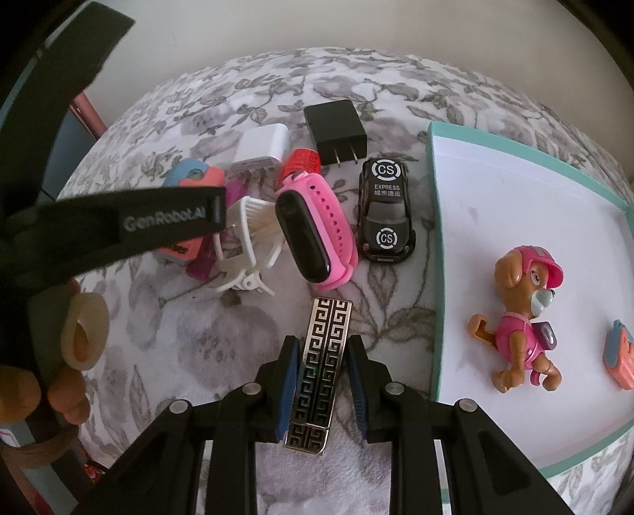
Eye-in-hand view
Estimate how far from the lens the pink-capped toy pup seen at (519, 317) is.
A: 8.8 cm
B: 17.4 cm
A
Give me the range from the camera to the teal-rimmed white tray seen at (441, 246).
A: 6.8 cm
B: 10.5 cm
B
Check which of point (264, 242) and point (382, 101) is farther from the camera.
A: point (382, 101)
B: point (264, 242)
A
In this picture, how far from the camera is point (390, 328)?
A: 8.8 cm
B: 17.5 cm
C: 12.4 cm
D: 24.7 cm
C
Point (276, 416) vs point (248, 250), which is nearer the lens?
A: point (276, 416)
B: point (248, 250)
A
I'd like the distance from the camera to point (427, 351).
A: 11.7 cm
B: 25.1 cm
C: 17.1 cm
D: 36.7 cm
A
